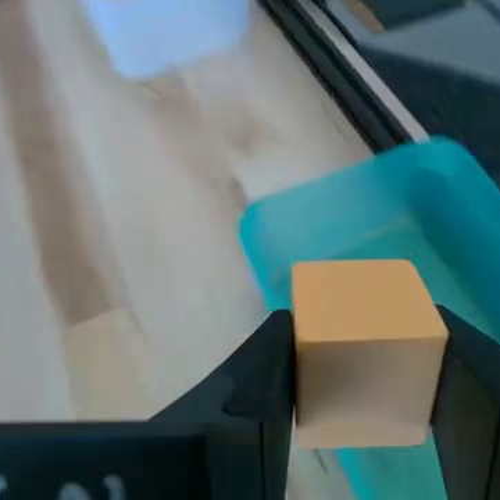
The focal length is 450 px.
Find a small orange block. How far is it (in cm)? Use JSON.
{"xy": [371, 331], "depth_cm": 8.3}
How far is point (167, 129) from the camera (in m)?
0.325
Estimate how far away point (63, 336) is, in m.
0.244
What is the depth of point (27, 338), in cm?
24.3
